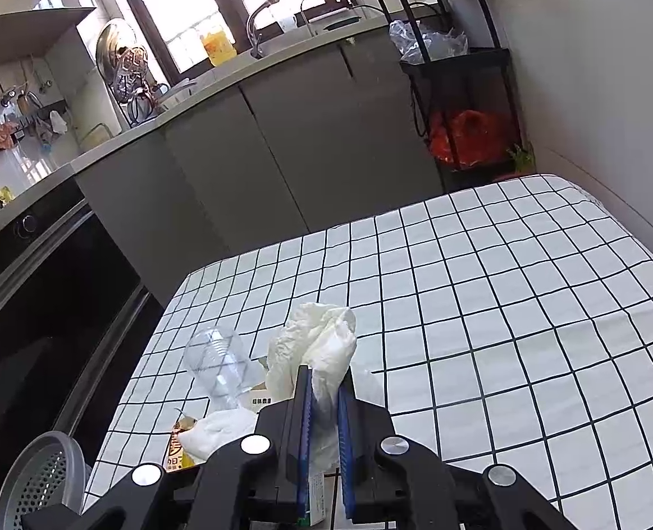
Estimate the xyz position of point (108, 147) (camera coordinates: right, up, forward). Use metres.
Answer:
(-0.650, 0.374, 0.850)

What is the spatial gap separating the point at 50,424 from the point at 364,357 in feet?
2.215

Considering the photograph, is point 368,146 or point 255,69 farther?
point 368,146

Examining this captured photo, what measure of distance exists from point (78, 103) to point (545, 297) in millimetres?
1879

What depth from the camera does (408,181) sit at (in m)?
1.187

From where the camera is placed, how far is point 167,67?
5.235ft

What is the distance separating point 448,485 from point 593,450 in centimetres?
20.1

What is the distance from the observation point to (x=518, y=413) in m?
0.209

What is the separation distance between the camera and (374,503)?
60 millimetres

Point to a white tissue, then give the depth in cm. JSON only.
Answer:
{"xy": [320, 342], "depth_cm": 13.1}

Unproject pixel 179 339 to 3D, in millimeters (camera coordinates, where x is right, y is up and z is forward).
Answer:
(-216, -106, 466)

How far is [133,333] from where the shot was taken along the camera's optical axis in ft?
2.671

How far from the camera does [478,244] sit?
384mm

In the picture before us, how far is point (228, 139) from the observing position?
1154 millimetres

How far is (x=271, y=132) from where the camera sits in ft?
3.718

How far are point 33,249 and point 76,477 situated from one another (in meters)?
0.543

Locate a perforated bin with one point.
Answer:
(39, 500)

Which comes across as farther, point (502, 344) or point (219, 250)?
point (219, 250)

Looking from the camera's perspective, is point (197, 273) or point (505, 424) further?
point (197, 273)
